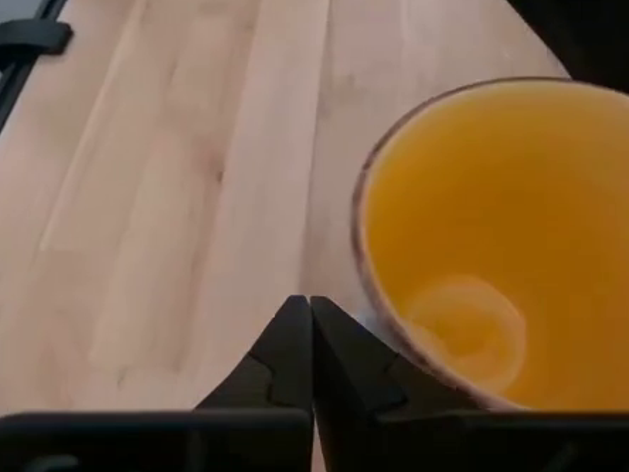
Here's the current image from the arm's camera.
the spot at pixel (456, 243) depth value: 6 inches.
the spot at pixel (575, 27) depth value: 5 inches.
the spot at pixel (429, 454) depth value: 2 inches.
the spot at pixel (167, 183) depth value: 9 inches.
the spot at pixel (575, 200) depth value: 5 inches.
